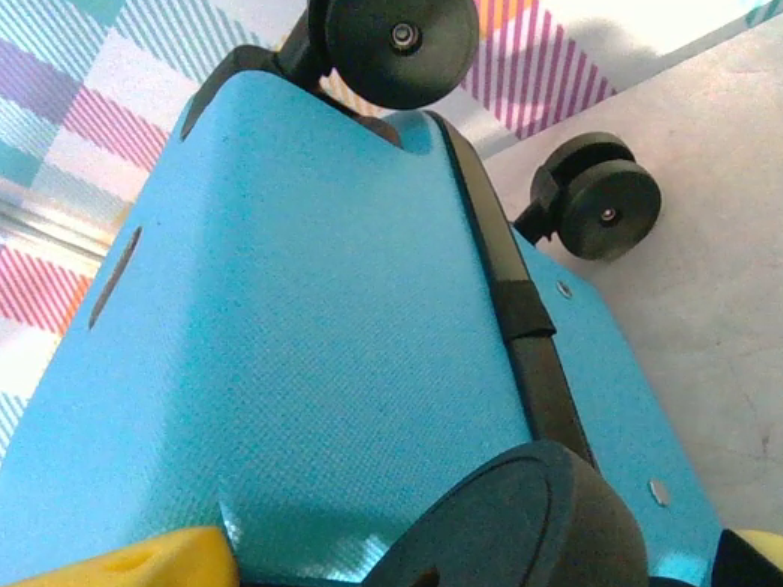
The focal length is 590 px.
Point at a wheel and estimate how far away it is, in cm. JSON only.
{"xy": [401, 39], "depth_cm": 21.2}
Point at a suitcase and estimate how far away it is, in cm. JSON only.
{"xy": [282, 370], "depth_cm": 12.5}
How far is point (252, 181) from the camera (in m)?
0.16
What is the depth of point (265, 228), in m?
0.15
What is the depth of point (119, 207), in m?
0.64
